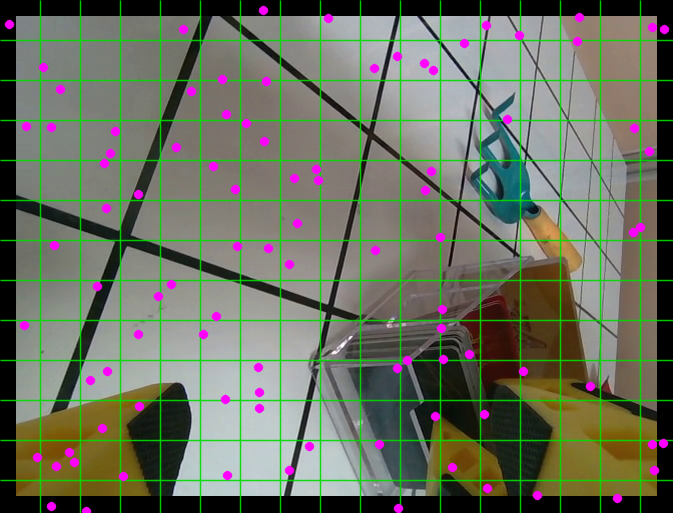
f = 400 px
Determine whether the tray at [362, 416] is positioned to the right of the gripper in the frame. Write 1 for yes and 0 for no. 1
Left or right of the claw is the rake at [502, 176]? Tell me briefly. My answer: right.
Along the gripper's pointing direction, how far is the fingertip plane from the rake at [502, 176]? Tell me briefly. It's 9.7 inches.
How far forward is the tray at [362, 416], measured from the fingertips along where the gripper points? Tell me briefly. 3.0 inches along the approach axis.
